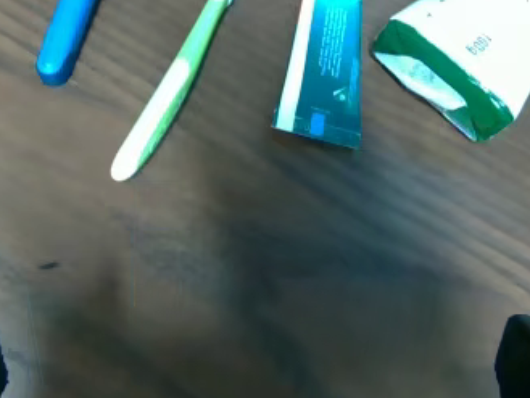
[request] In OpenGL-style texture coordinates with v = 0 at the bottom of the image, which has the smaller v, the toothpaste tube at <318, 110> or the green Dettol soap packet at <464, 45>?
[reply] the toothpaste tube
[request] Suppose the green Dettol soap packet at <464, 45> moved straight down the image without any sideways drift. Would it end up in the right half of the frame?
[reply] yes
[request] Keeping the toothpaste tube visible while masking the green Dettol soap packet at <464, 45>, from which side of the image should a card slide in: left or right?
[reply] right
